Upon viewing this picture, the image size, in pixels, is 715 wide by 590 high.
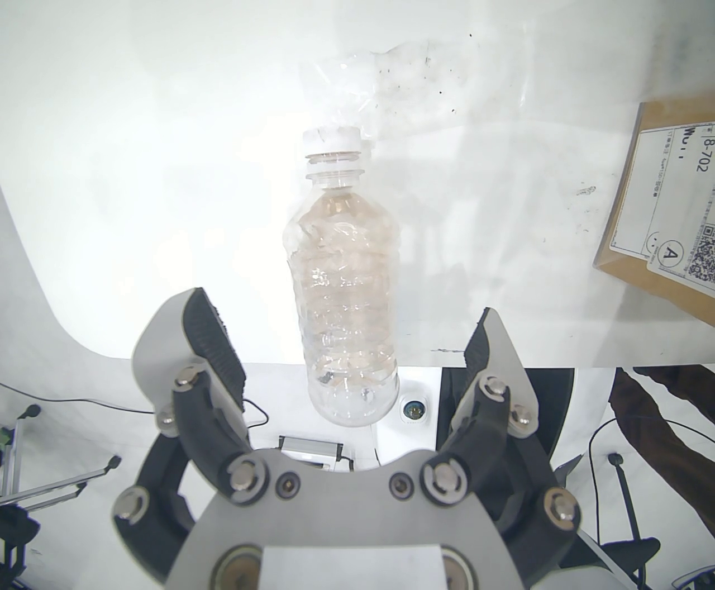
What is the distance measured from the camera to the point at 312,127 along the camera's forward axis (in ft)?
0.529

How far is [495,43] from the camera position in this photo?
137 mm

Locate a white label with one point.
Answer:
(676,213)

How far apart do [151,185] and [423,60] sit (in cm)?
19.2

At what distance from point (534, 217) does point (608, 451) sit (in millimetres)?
1667

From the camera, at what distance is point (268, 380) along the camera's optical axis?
1.025m

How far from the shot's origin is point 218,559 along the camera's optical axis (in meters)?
0.046

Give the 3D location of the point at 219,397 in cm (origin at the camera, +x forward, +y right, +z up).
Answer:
(8.2, -4.0, -3.1)

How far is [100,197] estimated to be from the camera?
18.5 cm

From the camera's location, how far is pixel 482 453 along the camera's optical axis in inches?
2.56

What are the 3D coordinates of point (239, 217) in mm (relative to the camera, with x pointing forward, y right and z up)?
(187, -76, 57)

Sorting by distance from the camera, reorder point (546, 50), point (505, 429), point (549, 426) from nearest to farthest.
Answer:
1. point (505, 429)
2. point (546, 50)
3. point (549, 426)

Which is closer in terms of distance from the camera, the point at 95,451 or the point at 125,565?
the point at 95,451

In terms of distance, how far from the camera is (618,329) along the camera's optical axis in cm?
21.2

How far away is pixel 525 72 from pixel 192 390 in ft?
0.744

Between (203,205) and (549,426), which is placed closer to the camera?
(203,205)

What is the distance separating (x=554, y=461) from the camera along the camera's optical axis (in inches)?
26.79

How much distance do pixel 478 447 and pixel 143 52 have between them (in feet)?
0.839
